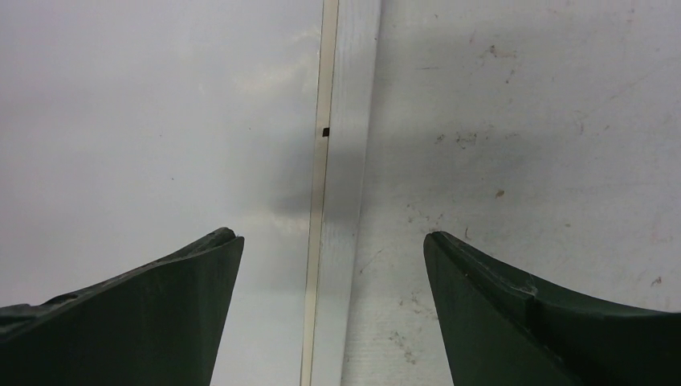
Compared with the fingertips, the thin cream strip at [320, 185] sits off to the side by 7 mm to the left.
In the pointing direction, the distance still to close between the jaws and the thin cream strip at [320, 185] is 49 mm.
